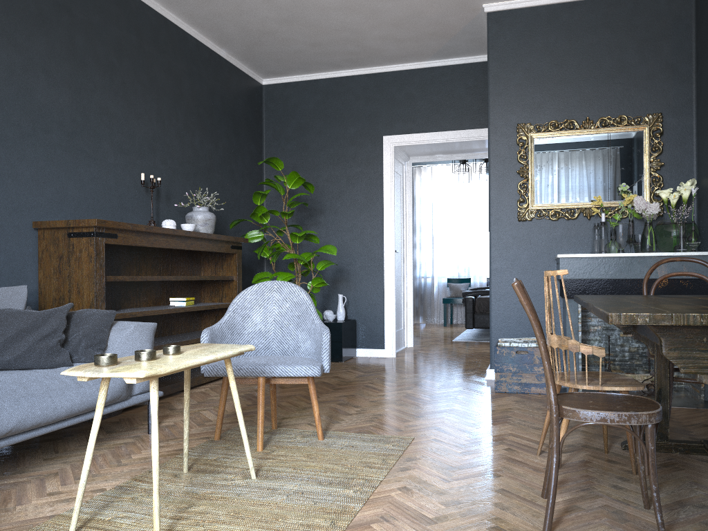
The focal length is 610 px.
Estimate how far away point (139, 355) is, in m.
2.107
